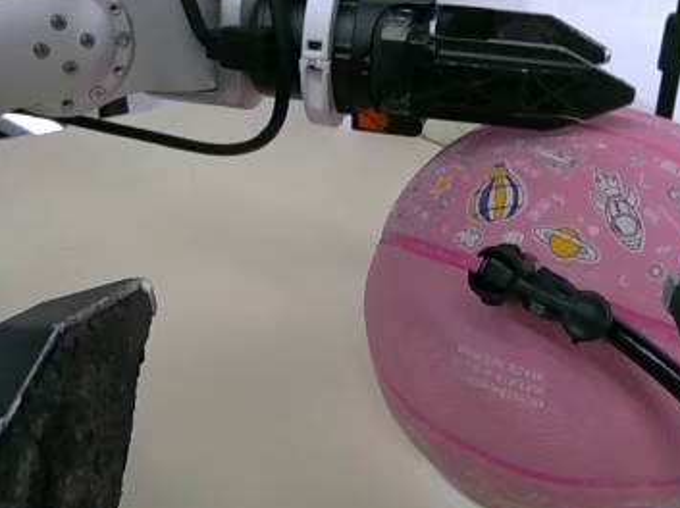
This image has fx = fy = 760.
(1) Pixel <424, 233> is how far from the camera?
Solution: ~270 millimeters
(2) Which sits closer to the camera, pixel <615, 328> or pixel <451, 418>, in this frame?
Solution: pixel <615, 328>
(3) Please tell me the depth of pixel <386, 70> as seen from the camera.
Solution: ~264 millimeters
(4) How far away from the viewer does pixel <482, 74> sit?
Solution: ~256 millimeters
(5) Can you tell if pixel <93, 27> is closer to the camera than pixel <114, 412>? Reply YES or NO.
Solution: NO
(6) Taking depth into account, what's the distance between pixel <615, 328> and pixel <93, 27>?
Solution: ~209 millimeters
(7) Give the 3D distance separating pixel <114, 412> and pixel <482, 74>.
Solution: ~201 millimeters
